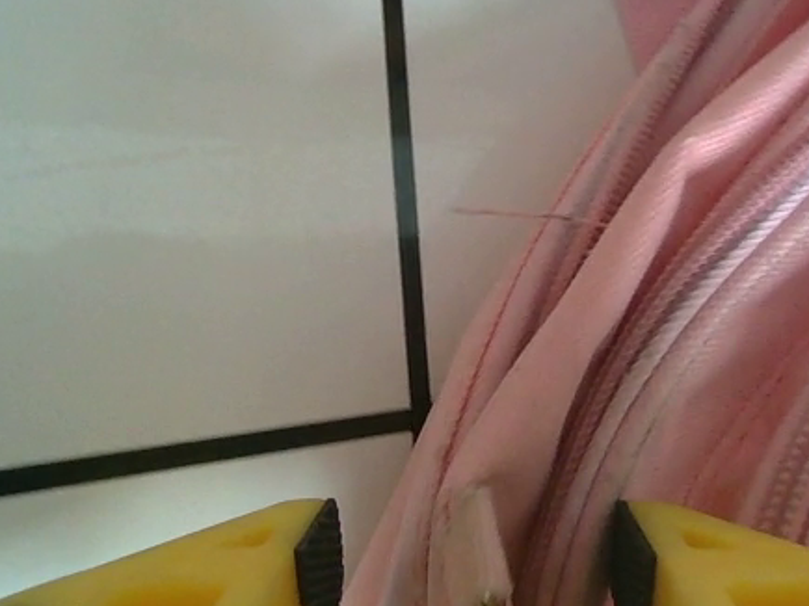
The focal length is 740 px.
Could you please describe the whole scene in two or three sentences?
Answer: A pink fabric item with zips and stitched seams, which looks like a bag, lies on the right over pale tiles with dark grout lines. Two yellow gripper fingers with black ridged tips reach in from the bottom edge, on either side of part of the fabric. A loose thread sticks out from the fabric over the tiles.
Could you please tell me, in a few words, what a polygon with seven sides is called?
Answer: A heptagon
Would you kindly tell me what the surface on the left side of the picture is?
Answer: A pale tiled surface
Figure out the distance from the fingertips to the bag located at (767, 190). Roughly is fine.
Answer: Around 0.06m, I'd say.
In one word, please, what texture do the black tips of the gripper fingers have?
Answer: Ridged
